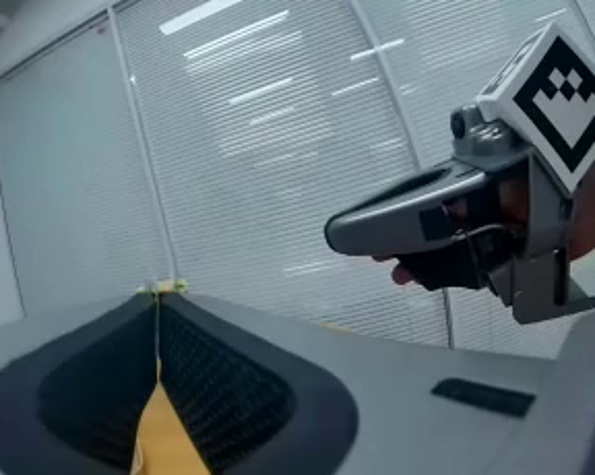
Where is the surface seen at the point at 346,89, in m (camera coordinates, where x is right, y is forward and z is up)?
(0.227, 1.235, 0.571)

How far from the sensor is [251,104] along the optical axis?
123.9 centimetres

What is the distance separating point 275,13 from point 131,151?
932mm

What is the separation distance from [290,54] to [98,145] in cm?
102.6

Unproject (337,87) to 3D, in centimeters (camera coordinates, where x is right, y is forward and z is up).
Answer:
(19.5, 123.2, 58.3)

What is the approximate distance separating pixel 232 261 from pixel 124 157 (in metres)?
0.702

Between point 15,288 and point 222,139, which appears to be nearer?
point 222,139

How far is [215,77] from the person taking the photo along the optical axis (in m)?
1.209

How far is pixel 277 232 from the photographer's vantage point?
4.417ft

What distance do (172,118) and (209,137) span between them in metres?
0.200

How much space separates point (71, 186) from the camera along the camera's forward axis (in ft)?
4.300

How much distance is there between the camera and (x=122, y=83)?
3.951 ft

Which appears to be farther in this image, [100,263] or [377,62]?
[100,263]

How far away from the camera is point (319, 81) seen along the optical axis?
4.018 ft

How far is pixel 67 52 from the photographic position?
1.150 metres

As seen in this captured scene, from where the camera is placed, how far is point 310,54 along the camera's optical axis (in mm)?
1200

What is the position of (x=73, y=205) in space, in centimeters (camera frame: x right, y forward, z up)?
(-112.8, 133.3, 11.1)

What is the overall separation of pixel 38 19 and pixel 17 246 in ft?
4.843

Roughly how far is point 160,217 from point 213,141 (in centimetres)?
42.8

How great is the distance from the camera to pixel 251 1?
44.90 inches

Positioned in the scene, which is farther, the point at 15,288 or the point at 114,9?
the point at 15,288
